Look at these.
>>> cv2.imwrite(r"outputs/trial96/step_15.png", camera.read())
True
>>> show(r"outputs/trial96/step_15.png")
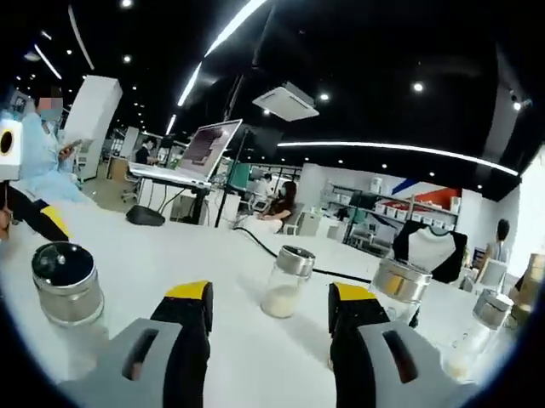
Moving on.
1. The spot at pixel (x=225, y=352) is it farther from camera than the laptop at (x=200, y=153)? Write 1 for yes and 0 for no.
0
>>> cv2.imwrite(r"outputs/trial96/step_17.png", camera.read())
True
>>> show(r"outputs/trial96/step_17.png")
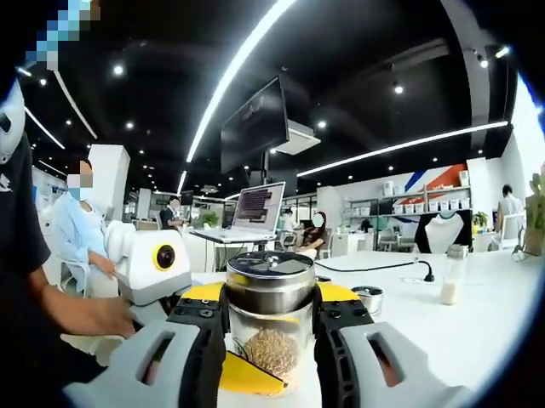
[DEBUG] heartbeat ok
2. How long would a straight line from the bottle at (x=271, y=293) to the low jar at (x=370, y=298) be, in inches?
5.6
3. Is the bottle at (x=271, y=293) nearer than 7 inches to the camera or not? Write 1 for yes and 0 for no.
1
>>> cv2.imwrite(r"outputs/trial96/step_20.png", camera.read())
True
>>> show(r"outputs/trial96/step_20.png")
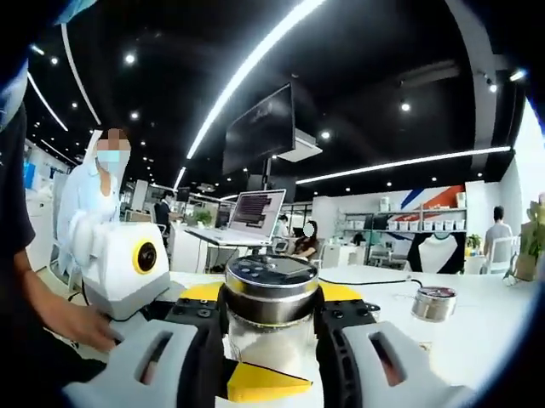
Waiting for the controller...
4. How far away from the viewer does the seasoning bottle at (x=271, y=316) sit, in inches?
3.1
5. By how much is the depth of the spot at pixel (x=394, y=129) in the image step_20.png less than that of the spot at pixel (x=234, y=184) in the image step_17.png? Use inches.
131.8
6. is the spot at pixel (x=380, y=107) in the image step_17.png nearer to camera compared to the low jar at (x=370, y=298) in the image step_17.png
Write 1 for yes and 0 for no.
0
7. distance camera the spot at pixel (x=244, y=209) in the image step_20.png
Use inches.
37.0
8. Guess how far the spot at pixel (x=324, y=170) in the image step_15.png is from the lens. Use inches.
213.4
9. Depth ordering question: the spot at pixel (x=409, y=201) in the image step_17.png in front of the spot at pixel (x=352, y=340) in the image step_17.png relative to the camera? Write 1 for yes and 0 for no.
0
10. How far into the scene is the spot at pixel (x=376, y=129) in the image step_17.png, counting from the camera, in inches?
119.6
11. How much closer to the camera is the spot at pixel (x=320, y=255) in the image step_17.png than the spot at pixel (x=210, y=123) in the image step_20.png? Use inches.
19.4
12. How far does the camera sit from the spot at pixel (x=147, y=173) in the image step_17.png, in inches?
217.3
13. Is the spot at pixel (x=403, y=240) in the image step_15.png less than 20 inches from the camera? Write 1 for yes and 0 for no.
0
